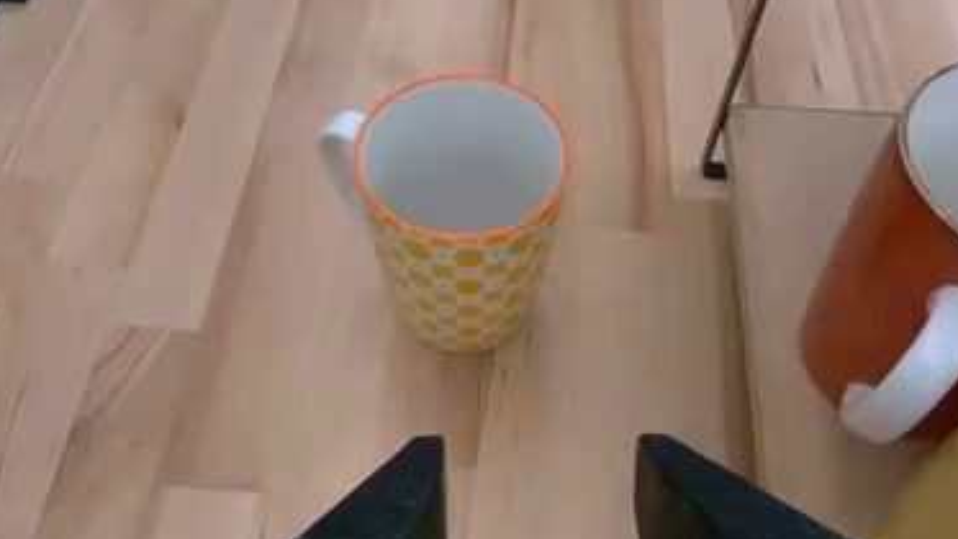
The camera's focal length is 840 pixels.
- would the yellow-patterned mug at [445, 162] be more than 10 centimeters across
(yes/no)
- No.
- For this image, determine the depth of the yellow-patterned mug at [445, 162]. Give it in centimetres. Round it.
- Roughly 36 centimeters.
